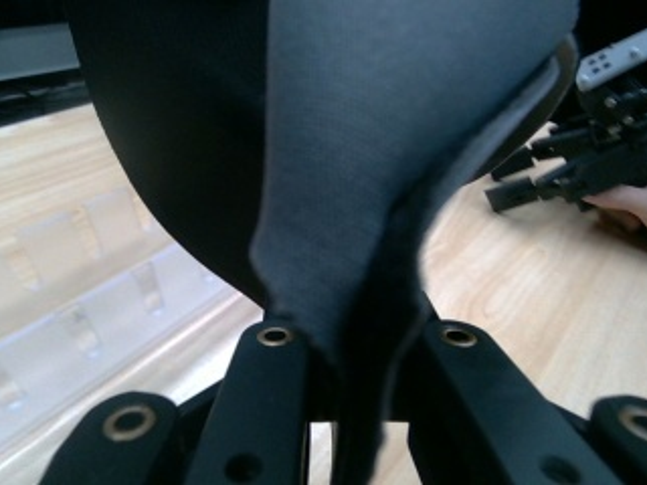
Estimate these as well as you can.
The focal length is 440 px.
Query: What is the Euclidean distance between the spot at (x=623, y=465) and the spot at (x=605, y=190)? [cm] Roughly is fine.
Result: 42 centimeters.
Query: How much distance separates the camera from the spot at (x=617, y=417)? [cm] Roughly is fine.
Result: 6 centimeters.
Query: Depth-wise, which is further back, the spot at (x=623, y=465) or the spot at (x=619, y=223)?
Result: The spot at (x=619, y=223).
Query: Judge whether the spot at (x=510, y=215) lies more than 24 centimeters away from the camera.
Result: Yes.
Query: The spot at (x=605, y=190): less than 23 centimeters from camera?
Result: No.
